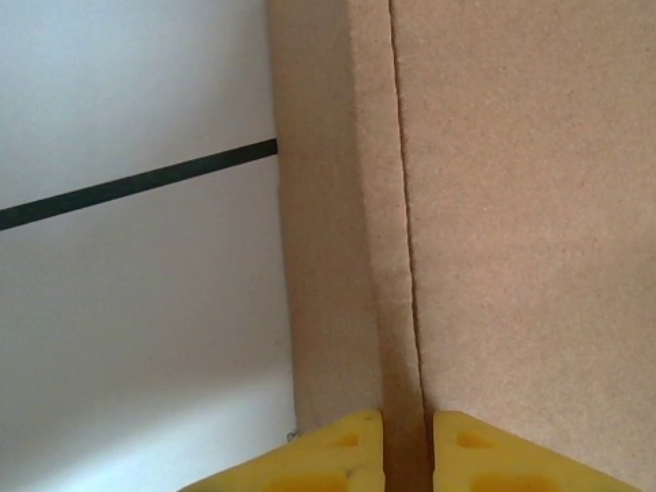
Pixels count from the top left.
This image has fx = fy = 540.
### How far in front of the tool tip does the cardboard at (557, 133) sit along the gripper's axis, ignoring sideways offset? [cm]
Approx. 4.4cm.

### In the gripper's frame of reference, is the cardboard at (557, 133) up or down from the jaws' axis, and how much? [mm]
Go 43mm up.

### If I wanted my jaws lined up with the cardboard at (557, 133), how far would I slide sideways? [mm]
It's 32mm to the right.

